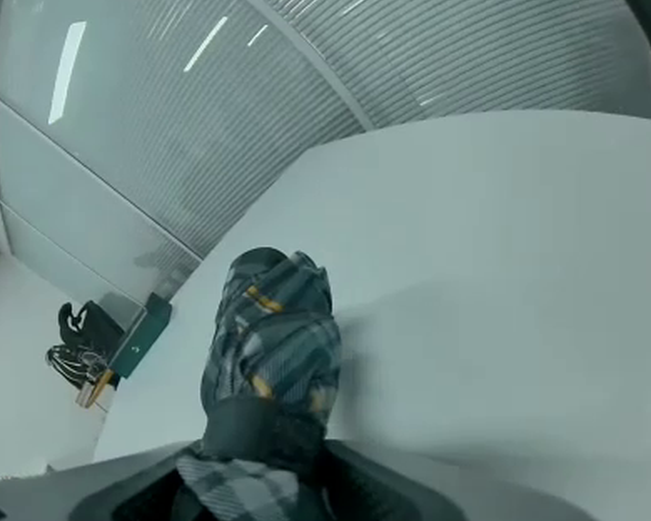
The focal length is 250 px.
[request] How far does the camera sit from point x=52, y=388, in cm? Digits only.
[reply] 136.5
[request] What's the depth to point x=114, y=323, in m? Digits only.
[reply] 0.748
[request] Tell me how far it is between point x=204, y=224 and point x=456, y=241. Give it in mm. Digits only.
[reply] 1173
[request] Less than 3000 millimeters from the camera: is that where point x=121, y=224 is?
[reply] Yes
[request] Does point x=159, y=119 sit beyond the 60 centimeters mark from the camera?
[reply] Yes
